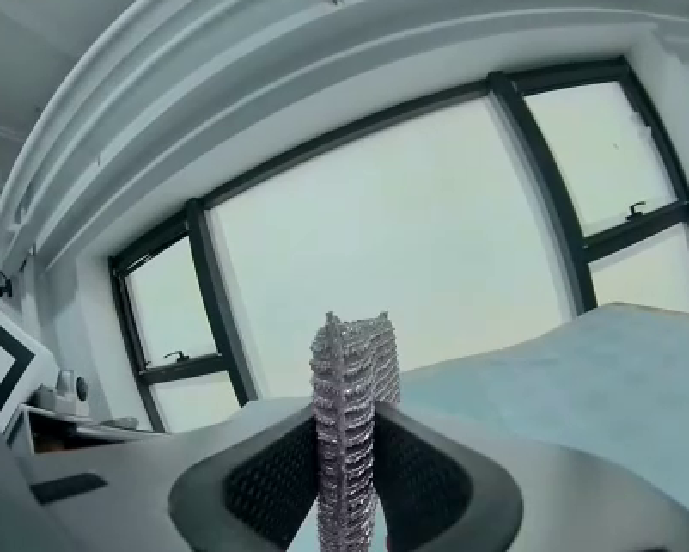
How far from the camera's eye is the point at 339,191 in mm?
1242

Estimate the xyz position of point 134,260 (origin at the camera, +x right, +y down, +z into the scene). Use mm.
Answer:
(-1468, -107, 1528)

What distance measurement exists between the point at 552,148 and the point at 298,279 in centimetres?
139.7

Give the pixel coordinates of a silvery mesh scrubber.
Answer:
(349, 408)

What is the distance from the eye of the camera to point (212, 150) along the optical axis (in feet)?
3.304

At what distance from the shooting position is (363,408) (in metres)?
0.087

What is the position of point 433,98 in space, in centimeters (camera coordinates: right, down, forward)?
(42.9, -85.3, 106.6)

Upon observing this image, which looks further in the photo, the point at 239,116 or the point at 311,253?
the point at 311,253

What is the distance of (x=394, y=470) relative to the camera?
0.264 ft

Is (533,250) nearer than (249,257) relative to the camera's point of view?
Yes

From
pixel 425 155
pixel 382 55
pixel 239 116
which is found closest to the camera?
pixel 382 55

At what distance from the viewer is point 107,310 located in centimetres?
145.6

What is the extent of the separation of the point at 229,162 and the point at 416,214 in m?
0.939

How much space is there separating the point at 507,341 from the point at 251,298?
1.299 m

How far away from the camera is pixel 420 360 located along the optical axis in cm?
113.9

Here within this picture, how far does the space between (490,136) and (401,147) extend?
43.9 cm

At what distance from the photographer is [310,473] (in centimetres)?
8.8

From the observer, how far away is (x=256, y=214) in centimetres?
135.8
